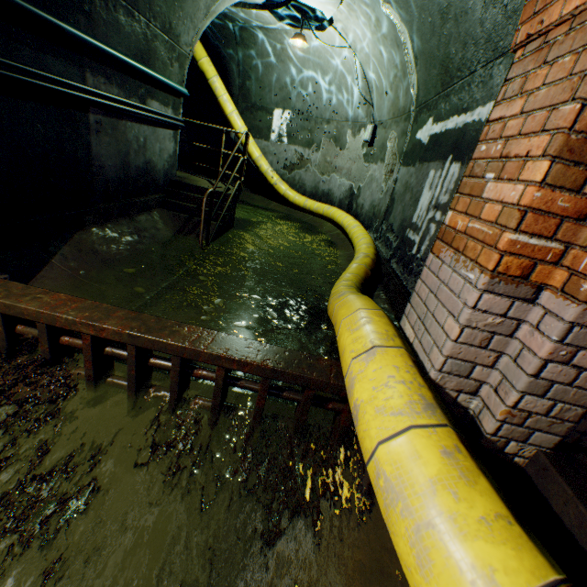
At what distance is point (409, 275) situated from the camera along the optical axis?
4.05 m

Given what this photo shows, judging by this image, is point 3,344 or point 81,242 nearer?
point 3,344

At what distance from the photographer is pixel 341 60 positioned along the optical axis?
7457mm

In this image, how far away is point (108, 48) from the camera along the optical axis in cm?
361

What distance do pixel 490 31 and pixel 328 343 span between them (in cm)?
357

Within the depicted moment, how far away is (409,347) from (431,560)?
41.8 inches

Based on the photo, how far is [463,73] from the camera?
3520 millimetres

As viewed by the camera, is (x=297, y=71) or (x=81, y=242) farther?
(x=297, y=71)

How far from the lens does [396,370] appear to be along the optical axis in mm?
1422

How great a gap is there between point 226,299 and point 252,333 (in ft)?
2.78

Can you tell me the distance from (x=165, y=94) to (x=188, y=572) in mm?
6463

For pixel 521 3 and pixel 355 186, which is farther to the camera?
pixel 355 186

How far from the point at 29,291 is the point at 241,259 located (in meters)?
3.81

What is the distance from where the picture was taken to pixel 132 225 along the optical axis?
15.6ft

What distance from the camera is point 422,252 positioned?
12.5 ft

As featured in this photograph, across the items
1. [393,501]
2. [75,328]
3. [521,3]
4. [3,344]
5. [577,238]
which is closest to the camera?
[393,501]

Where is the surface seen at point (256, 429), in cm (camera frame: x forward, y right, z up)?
(210, -27, -98)

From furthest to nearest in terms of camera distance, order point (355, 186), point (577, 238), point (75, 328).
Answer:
1. point (355, 186)
2. point (75, 328)
3. point (577, 238)

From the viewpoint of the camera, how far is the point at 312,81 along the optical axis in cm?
858

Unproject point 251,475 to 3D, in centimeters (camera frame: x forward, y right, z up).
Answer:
(196, -28, -122)

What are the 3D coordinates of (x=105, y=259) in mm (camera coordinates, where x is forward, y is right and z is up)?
(3789, -2433, 444)

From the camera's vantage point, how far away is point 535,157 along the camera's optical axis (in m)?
1.17

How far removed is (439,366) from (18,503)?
233 centimetres
